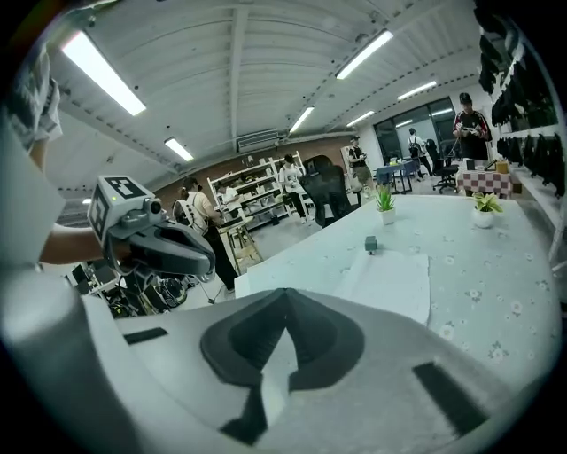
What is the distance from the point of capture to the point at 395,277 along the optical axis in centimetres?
18.8

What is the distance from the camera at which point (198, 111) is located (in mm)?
1830

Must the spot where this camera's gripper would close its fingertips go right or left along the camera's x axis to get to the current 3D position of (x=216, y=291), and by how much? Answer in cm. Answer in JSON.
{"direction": "left", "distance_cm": 94.2}

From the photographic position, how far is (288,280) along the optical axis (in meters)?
0.30

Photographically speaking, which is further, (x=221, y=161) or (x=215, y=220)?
(x=221, y=161)

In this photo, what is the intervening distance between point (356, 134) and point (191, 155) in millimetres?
6118

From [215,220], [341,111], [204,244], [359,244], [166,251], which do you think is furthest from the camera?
[341,111]

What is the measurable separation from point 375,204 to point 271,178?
396.7 centimetres

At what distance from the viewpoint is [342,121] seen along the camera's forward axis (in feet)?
13.19

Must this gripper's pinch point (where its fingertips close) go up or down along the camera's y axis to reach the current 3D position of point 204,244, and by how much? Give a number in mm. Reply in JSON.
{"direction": "up", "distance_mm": 24}

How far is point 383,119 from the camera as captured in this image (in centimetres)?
367.4

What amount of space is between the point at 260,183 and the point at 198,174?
208.3 cm

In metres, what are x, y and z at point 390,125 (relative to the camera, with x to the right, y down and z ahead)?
(4.058, -3.732, 3.657)

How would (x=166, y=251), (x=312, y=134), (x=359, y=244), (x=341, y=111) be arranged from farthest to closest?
(x=312, y=134)
(x=341, y=111)
(x=359, y=244)
(x=166, y=251)

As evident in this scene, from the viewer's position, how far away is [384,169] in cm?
264.0

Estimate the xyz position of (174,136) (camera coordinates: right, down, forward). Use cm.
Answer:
(-245.1, -190.5, 213.3)

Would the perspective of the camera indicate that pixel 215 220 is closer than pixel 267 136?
Yes

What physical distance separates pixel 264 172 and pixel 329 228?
4.14 metres

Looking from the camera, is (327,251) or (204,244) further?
(327,251)

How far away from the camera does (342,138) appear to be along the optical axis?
4734mm

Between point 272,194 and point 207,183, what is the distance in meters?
2.14

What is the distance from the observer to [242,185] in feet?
12.77

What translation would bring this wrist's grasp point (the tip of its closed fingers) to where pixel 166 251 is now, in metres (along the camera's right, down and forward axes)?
(-0.125, -0.021, 0.011)

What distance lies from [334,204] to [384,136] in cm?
537.9

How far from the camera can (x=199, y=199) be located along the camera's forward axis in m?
1.27

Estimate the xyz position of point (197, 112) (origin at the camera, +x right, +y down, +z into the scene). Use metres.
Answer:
(-1.678, -2.105, 1.838)

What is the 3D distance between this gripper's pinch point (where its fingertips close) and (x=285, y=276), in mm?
231
